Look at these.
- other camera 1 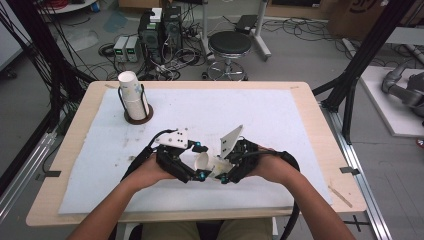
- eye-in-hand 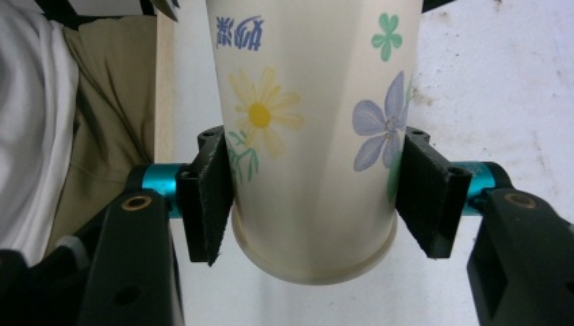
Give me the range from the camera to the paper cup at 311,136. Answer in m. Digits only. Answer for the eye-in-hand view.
0.076
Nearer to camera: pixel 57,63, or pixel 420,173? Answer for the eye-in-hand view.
pixel 420,173
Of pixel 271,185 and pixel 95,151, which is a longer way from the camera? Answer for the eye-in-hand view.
pixel 95,151
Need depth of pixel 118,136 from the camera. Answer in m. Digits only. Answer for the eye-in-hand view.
0.288
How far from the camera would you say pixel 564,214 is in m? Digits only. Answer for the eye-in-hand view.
0.204
